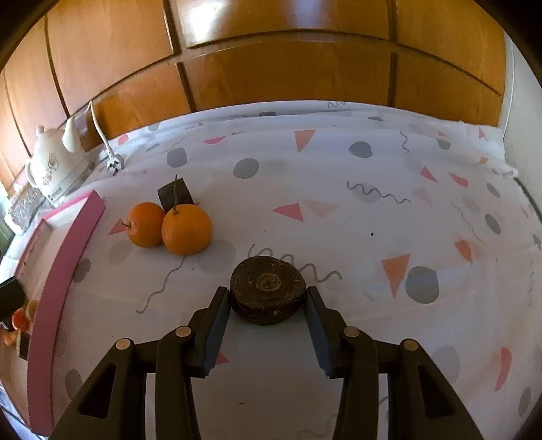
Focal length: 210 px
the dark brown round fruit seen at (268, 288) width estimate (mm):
40
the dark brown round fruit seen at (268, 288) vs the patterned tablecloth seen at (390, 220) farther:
patterned tablecloth
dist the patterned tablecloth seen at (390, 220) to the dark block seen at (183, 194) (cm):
18
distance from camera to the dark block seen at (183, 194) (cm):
16
